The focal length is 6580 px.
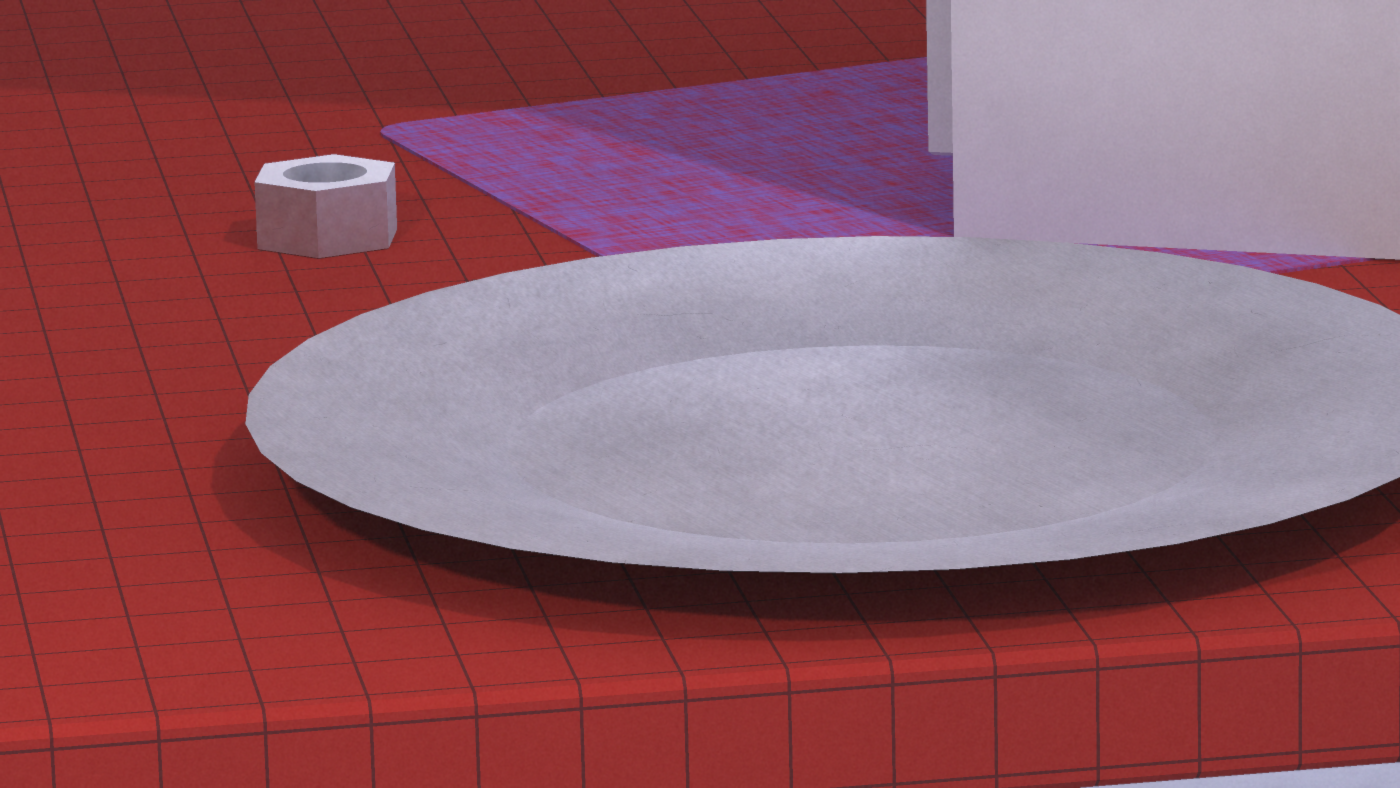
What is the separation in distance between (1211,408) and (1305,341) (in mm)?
36

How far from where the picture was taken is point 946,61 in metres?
1.600

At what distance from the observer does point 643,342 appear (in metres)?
1.477

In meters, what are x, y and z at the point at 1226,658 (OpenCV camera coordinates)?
(0.103, 0.052, 1.287)

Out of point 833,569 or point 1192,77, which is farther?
point 1192,77

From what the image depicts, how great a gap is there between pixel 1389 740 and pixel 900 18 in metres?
0.564

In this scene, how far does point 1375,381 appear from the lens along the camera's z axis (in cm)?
141.2

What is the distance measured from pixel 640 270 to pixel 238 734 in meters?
0.281

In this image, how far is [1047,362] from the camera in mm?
1464

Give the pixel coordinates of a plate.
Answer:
(846, 404)

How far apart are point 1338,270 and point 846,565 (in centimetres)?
30.2

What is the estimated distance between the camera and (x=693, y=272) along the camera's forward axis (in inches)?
59.50

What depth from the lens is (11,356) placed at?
4.948 feet

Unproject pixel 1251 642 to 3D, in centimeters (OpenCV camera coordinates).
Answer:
(10.8, 4.9, 128.8)

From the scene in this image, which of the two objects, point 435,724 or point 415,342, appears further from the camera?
point 415,342

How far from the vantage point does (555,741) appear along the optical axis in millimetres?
1268

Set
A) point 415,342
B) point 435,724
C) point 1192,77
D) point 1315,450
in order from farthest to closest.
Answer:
point 1192,77 > point 415,342 > point 1315,450 > point 435,724

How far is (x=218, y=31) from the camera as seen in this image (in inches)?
72.17
